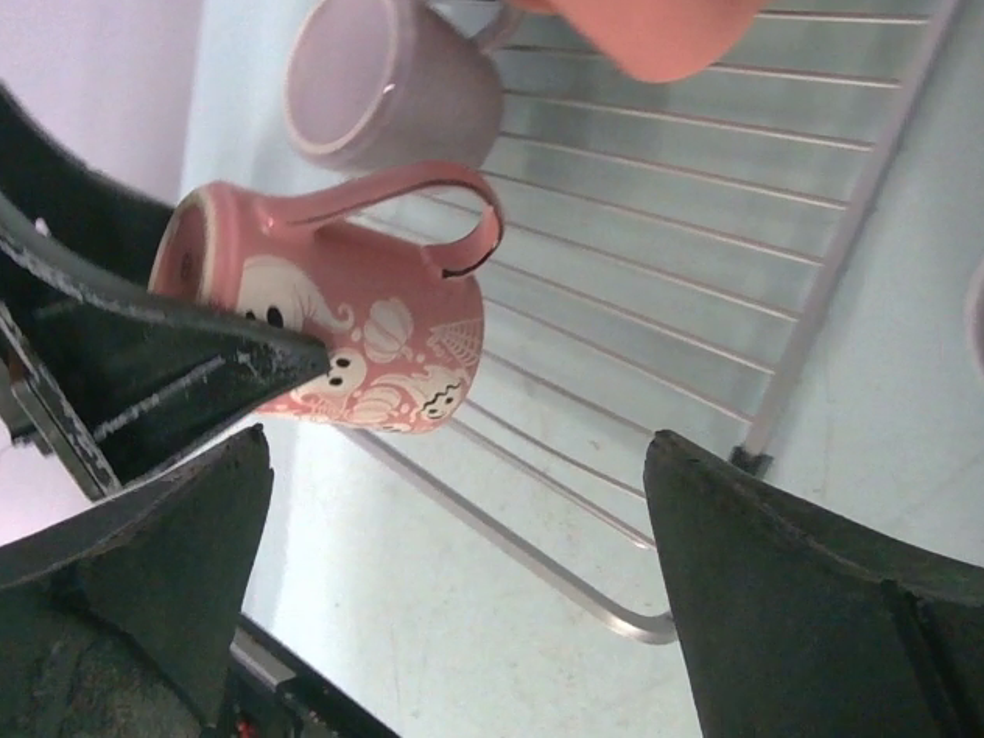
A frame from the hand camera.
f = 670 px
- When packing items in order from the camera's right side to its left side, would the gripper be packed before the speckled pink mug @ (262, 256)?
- yes
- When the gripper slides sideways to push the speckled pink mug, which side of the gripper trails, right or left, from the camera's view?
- right
